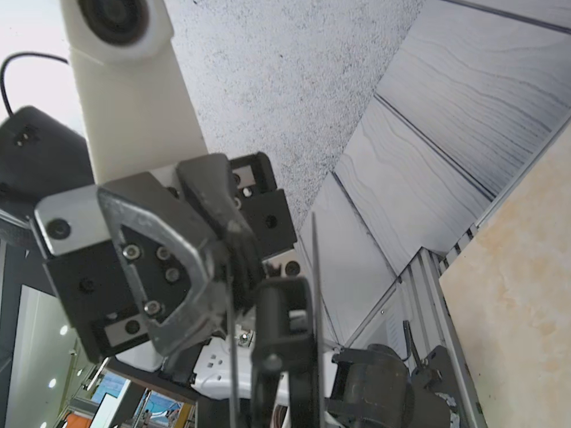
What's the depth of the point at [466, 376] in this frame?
Approximately 404 mm
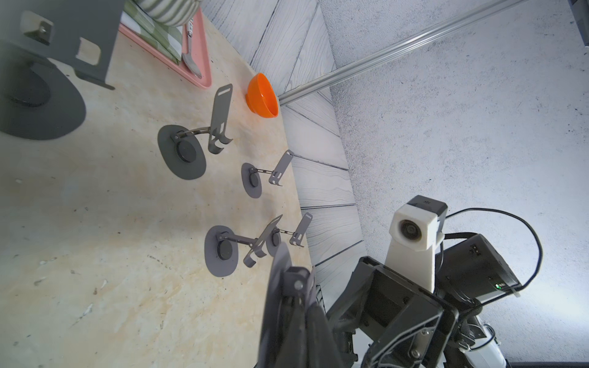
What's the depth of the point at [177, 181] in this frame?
Approximately 310 mm
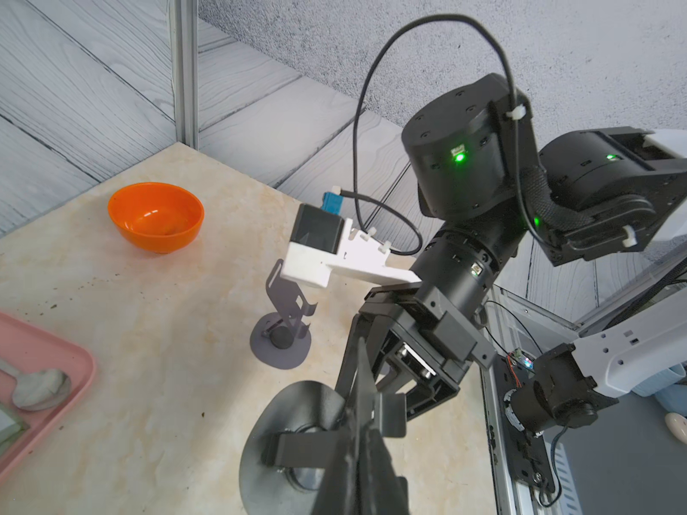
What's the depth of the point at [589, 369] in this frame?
Approximately 356 mm
